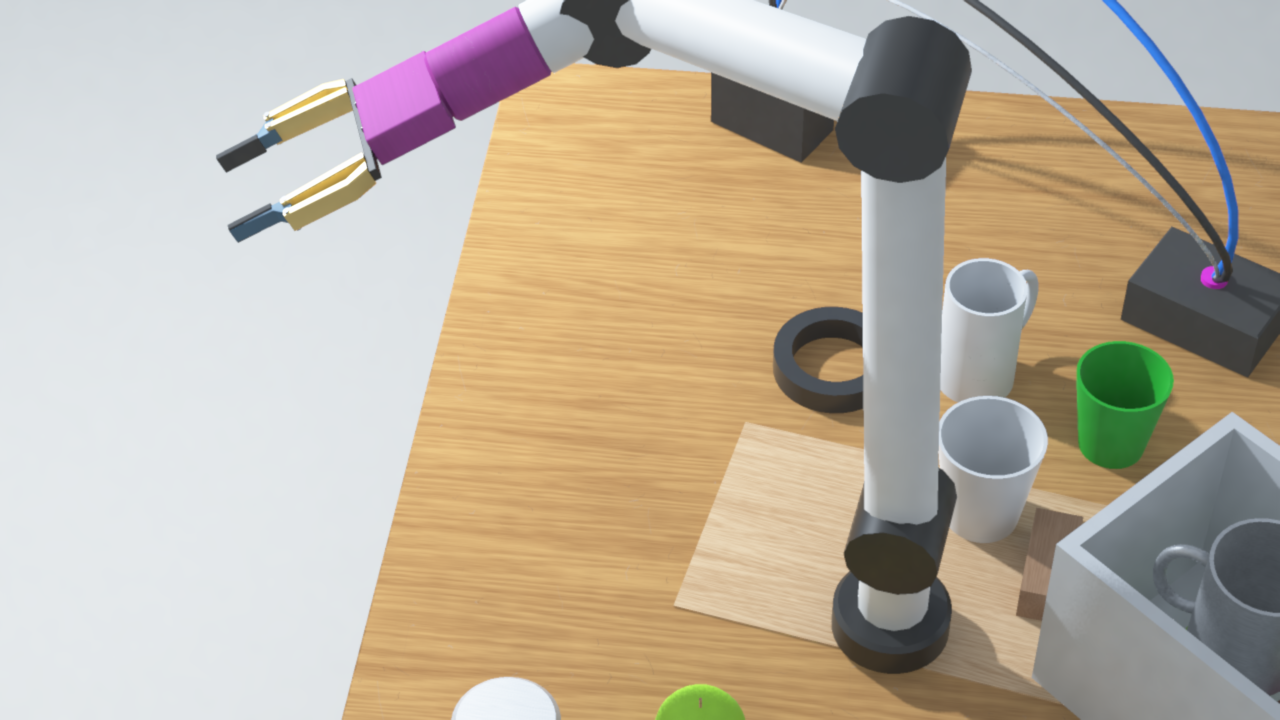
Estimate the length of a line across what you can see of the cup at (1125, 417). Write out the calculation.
Physical size ≈ 10.8 cm
Opposite edges: (1125, 341), (1125, 467)
Size in the image = 467 - 341 = 126 px
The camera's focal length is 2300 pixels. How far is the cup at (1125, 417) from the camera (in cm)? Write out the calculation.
Distance = focal length · physical size / size in the image = 2300 · 10.8 / 126 = 197.1 cm
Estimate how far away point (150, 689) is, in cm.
290.8
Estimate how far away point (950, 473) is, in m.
1.870
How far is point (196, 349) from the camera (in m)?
3.311
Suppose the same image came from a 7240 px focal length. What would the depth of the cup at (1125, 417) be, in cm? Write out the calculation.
Distance = focal length · physical size / size in the image = 7240 · 10.8 / 126 = 620.6 cm
